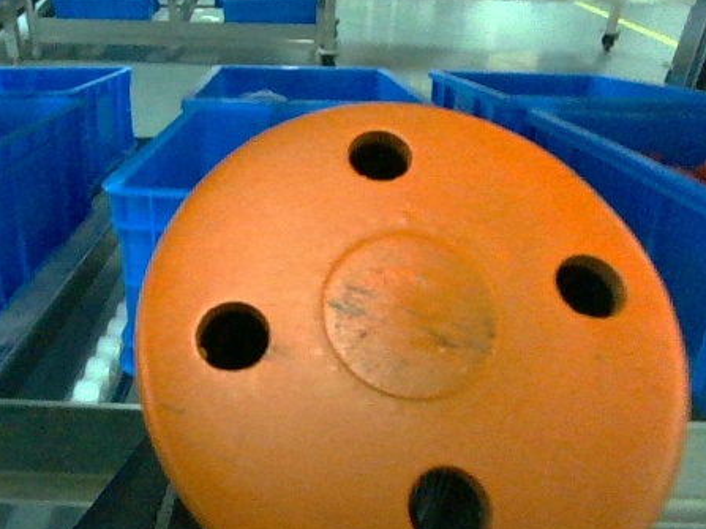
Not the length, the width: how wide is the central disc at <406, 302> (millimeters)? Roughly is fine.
21 millimetres
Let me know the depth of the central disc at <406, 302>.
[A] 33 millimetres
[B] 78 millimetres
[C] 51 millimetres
[B]
